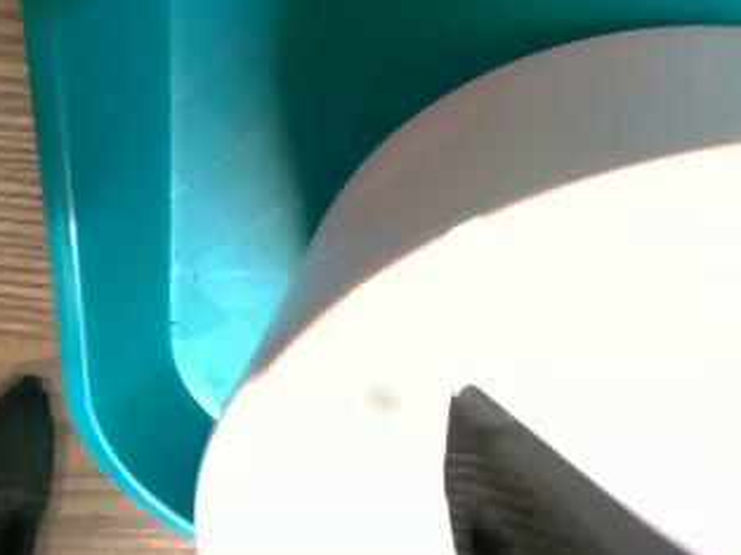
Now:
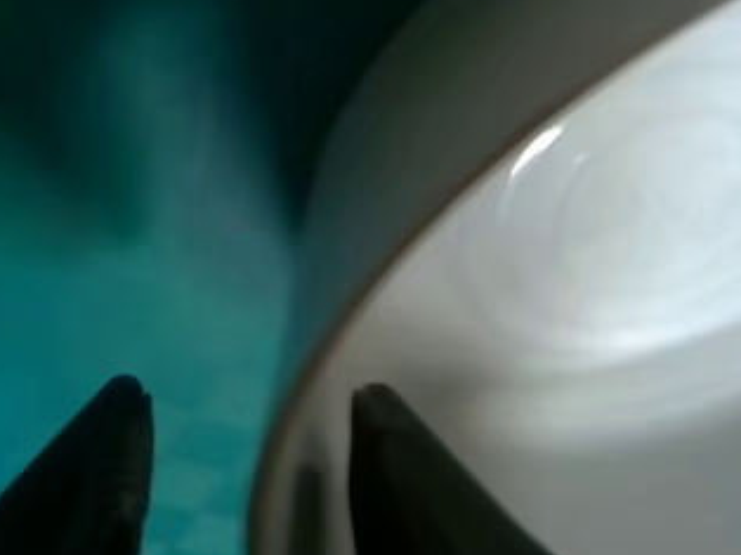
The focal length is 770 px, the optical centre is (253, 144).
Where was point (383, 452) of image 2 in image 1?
on the gripper
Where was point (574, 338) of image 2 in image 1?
out of view
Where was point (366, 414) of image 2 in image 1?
on the gripper
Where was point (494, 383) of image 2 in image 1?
out of view
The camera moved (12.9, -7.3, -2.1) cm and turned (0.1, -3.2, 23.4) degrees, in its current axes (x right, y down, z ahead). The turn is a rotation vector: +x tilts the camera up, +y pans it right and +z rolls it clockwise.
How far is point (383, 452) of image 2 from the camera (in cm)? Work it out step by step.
Match in image 1: it moves with the camera, so can't triangulate
Depth ≈ 7.4 cm
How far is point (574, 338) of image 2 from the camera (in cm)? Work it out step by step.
Match in image 1: out of view, so can't triangulate
Depth ≈ 12.8 cm
